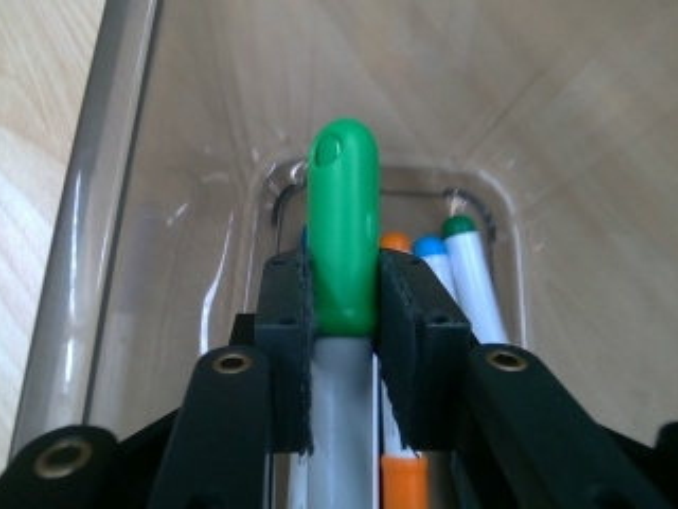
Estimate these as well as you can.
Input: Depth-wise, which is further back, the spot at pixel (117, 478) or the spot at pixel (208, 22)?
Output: the spot at pixel (208, 22)
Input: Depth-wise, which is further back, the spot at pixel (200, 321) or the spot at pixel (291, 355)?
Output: the spot at pixel (200, 321)
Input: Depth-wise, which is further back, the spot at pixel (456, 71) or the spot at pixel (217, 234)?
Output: the spot at pixel (456, 71)
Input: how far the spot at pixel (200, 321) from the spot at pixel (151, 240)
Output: 43 millimeters
